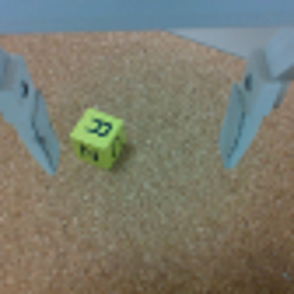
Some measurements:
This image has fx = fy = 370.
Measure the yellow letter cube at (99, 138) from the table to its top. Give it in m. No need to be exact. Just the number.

0.04

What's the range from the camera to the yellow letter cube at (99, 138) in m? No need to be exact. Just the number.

0.31

